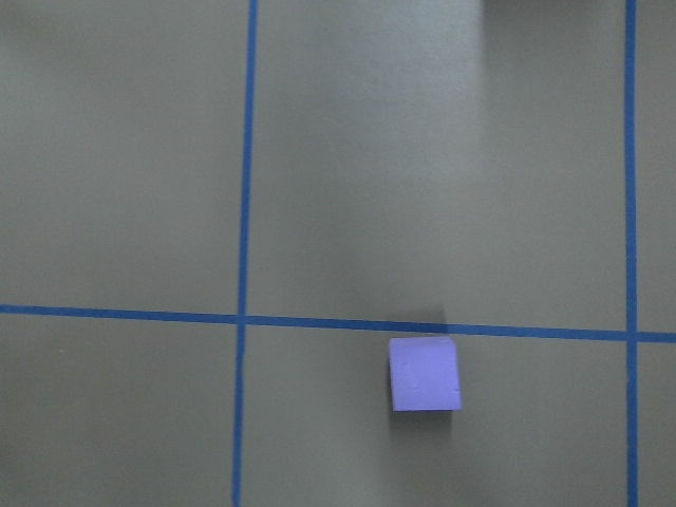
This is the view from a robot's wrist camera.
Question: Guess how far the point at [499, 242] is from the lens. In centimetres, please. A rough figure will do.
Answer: Around 50cm

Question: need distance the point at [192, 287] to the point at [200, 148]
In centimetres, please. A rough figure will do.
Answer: Around 16cm

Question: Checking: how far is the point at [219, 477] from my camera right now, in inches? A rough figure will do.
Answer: Around 20in

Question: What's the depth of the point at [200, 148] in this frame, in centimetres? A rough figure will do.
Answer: Around 55cm

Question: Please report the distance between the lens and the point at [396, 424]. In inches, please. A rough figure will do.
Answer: Around 20in

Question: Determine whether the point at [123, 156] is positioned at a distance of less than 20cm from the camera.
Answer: Nope

